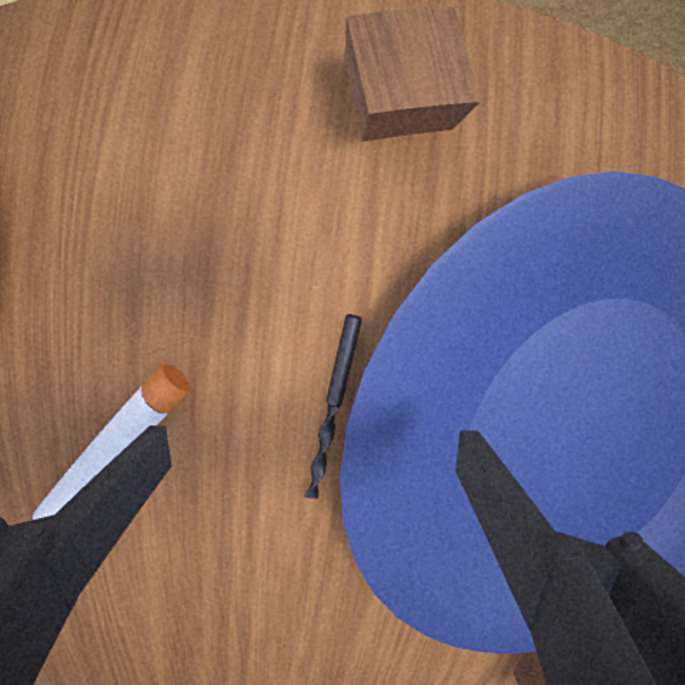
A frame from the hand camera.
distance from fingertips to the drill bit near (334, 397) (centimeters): 5
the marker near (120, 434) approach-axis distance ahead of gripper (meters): 0.04
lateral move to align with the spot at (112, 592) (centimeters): left 13
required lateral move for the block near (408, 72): right
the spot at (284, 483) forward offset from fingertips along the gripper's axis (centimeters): 5
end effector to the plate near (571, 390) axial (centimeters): 5
